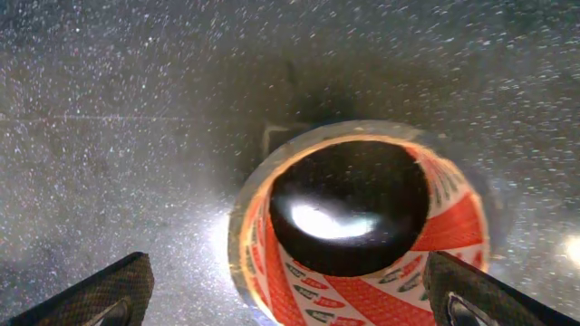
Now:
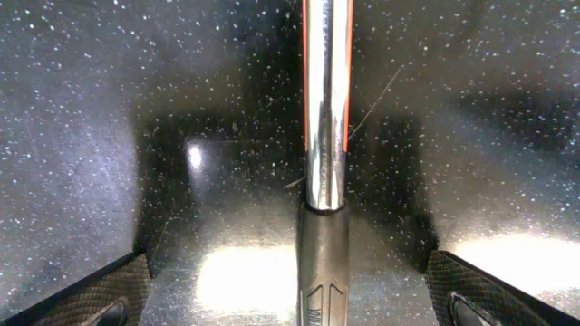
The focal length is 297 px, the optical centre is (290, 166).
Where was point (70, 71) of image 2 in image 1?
out of view
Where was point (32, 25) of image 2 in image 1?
out of view
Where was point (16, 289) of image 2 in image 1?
out of view
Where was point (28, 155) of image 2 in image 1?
out of view
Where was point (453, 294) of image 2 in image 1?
on the gripper
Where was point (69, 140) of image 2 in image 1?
out of view
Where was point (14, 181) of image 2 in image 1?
out of view
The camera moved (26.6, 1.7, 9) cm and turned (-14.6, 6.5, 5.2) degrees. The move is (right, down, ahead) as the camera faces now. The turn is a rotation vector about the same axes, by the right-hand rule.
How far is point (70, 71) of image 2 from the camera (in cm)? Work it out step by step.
In image 1: out of view, so can't triangulate
Estimated depth ~ 7.8 cm
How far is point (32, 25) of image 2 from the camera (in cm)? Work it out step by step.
In image 1: out of view, so can't triangulate
Estimated depth ~ 7.3 cm
